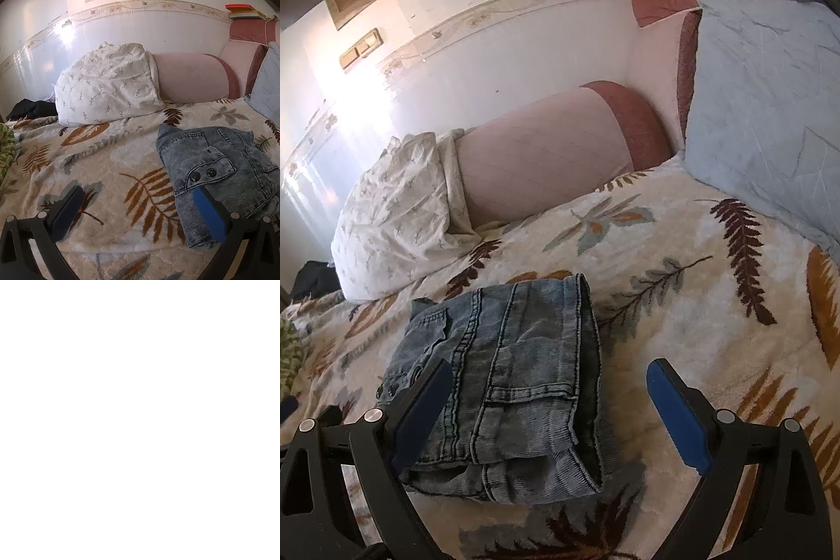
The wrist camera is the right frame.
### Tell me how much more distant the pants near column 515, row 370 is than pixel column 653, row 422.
about 2.6 centimeters

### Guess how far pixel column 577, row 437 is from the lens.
about 13.8 centimeters

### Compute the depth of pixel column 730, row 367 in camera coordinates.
about 16.2 centimeters

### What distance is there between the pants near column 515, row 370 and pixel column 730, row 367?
about 16.3 centimeters

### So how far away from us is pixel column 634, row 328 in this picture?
about 22.9 centimeters

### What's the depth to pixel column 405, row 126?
about 61.4 centimeters

